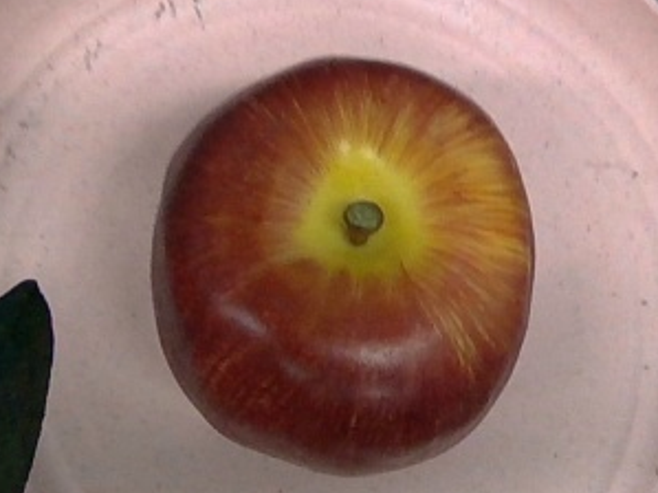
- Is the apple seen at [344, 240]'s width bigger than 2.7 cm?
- yes
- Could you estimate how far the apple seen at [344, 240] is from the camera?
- around 0.150 m
